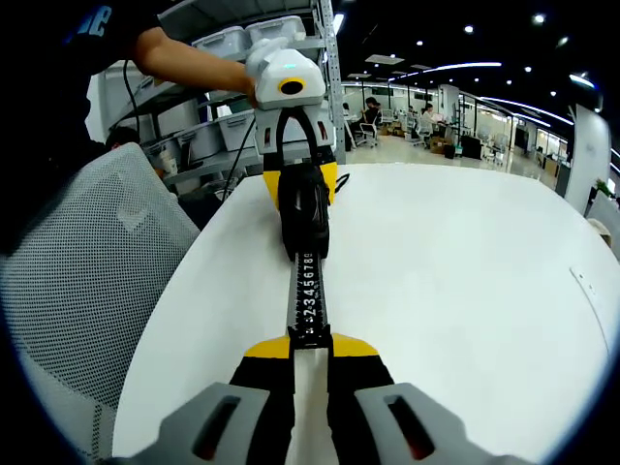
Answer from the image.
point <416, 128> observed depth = 405.4 centimetres
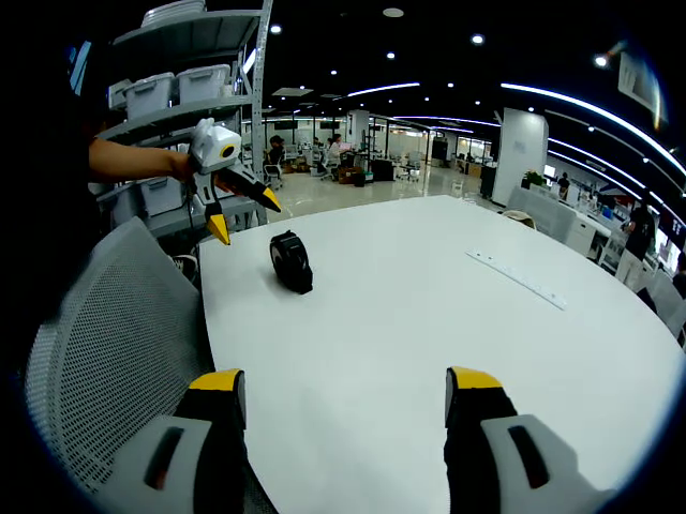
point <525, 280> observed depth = 41.5 centimetres
